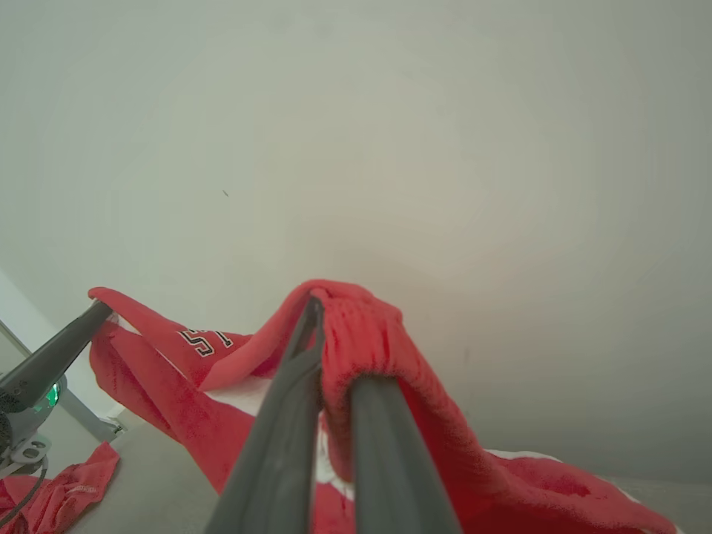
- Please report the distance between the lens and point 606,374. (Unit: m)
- 0.285m
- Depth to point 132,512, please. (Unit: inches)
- 15.8in
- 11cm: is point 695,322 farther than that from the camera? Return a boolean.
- true
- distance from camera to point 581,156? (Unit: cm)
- 23.8cm
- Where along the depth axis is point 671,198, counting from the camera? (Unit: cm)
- 22.5cm
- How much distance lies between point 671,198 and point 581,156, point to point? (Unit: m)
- 0.059m
